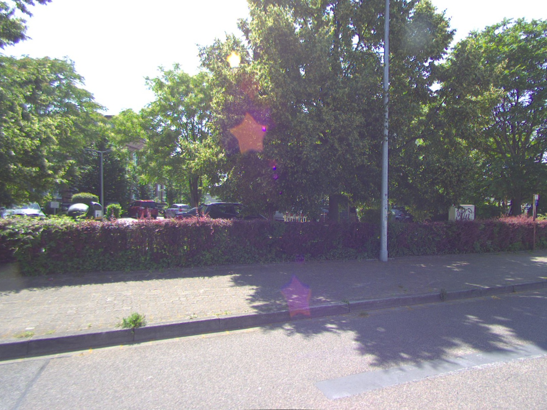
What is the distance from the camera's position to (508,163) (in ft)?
58.0

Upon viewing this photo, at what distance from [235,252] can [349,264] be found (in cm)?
272

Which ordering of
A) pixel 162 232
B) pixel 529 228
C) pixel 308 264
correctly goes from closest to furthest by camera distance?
pixel 162 232
pixel 308 264
pixel 529 228

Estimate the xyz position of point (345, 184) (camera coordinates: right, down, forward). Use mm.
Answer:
(2099, -575, 9714)

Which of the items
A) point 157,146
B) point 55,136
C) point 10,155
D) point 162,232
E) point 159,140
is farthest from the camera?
point 157,146

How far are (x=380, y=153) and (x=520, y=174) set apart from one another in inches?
532

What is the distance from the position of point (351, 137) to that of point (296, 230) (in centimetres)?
281

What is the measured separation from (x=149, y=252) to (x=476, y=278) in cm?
685

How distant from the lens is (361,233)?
29.5 feet

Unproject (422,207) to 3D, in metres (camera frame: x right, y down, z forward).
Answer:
(5.93, 0.11, 13.23)

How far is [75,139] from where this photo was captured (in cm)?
3712

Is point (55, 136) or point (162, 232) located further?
point (55, 136)

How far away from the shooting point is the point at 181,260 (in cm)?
720

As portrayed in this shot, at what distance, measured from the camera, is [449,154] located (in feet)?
32.3

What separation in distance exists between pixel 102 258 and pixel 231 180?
14.3 feet

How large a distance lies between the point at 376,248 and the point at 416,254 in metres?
1.55

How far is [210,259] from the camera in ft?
24.6

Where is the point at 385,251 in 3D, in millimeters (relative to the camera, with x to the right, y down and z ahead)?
(3175, 1276, 9388)

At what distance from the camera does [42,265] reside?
632cm

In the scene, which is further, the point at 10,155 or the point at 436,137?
the point at 436,137

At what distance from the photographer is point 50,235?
637 centimetres

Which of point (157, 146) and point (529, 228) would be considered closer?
point (529, 228)

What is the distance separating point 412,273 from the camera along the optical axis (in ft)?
23.6
